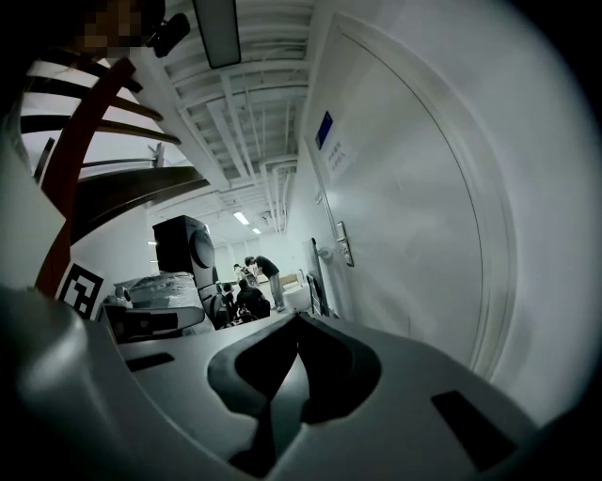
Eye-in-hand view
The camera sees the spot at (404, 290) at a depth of 0.52 m.
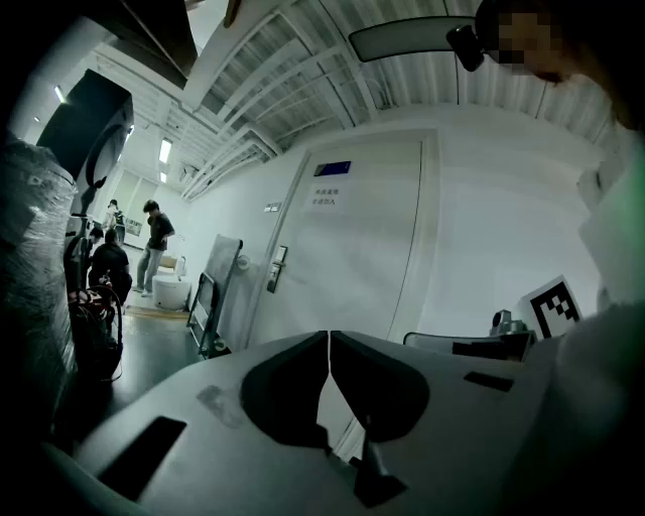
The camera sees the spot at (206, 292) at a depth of 1.17 m.
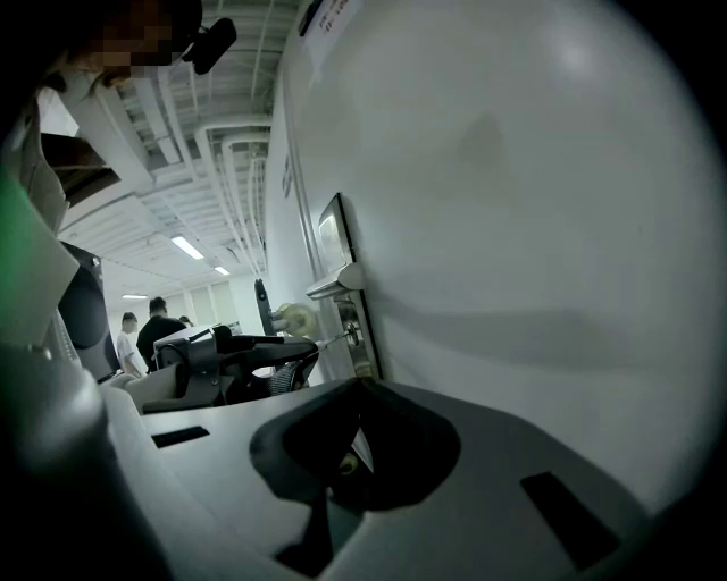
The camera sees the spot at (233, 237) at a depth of 2.63 m.
